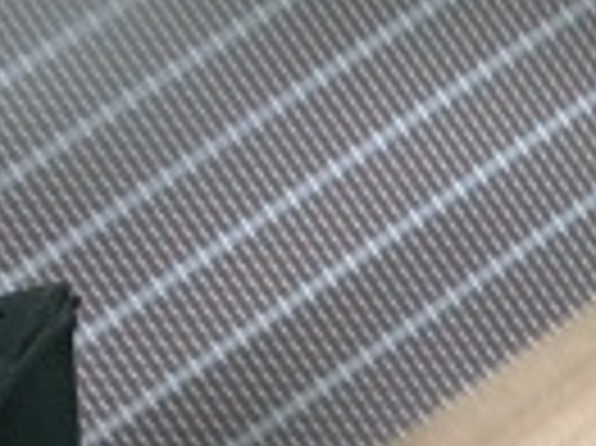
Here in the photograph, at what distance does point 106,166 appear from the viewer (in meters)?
0.150

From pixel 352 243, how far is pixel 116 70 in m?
0.045

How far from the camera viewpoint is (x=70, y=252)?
145 mm

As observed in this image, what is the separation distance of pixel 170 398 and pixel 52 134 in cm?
4.4

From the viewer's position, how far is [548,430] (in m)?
0.154

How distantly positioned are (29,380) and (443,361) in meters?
0.083

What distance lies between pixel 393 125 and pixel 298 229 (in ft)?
0.079

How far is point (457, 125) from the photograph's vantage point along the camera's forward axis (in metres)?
0.165

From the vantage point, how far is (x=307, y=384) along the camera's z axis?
14.7 cm

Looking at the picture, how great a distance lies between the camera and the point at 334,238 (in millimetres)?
154

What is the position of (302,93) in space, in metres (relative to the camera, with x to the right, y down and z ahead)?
(0.001, -0.020, 0.160)

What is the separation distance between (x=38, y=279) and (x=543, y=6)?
97 mm

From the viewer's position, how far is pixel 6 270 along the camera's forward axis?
0.142m

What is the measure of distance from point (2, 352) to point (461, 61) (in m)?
0.106

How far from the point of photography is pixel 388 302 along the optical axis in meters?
0.154

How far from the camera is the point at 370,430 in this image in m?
0.148

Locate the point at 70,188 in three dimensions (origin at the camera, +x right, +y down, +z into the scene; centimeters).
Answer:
(-3.4, -0.5, 14.7)

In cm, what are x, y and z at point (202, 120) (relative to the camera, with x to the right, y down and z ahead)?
(-1.5, -1.6, 15.5)
